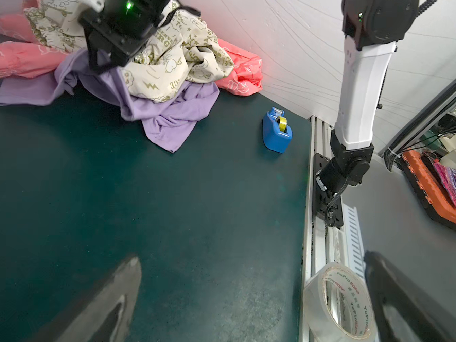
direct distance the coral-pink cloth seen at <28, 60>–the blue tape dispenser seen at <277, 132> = 48.0 centimetres
